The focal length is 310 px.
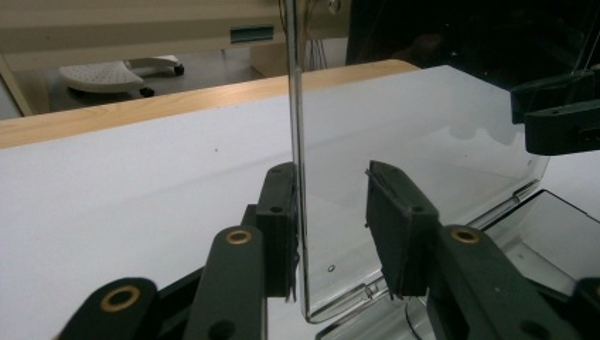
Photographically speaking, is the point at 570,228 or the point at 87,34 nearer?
the point at 570,228

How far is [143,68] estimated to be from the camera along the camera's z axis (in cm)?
176.8

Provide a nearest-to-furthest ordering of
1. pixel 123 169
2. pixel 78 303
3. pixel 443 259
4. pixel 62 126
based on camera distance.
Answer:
pixel 443 259
pixel 78 303
pixel 123 169
pixel 62 126

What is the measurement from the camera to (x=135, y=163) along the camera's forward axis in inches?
9.87

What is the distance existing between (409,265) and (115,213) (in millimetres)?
204

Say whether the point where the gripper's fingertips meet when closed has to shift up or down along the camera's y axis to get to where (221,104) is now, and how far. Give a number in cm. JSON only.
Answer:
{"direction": "up", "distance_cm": 8.9}

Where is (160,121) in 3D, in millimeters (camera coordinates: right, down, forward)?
(-138, -48, 304)

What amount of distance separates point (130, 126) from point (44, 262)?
0.497 ft

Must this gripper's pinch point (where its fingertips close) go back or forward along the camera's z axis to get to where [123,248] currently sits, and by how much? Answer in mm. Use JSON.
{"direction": "forward", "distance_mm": 75}

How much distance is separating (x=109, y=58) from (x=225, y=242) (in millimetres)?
1346

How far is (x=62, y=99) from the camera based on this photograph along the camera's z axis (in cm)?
147.0

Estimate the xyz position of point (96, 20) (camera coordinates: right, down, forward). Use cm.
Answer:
(-70.0, -51.5, 105.1)

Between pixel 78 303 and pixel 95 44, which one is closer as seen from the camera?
pixel 78 303

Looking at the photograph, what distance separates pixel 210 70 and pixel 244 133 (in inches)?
69.84

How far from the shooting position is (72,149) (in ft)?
0.847

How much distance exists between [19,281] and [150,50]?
1232 mm

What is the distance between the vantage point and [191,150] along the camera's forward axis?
271 mm

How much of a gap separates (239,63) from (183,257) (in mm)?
2037

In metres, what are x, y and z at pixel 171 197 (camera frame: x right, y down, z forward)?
(-0.093, 0.021, 0.224)

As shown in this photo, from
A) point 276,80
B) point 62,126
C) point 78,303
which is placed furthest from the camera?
point 276,80

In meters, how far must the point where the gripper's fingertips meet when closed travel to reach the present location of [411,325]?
0.104

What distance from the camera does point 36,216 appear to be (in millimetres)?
201

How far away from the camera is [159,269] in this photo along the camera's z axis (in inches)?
7.00

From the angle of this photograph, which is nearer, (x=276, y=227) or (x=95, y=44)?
(x=276, y=227)

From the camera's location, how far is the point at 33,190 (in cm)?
21.8

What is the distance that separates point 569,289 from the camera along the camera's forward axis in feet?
0.621

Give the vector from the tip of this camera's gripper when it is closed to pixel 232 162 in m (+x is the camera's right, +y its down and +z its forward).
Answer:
(-0.067, -0.013, 0.150)
